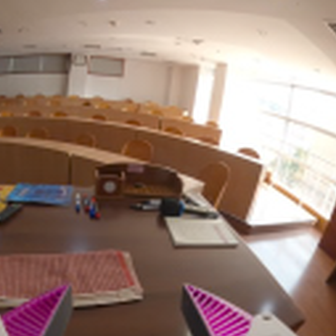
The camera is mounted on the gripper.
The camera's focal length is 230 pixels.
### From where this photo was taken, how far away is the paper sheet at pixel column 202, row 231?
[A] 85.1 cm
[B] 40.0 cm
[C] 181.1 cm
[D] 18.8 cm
A

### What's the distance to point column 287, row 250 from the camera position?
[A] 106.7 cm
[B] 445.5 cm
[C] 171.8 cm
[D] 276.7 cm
D

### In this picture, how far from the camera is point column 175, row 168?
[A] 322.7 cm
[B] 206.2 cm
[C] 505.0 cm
A

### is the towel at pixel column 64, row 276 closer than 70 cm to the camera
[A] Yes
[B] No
A

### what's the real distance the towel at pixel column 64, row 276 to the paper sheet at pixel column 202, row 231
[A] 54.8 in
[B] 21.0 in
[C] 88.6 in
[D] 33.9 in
B

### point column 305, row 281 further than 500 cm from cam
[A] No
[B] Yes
A

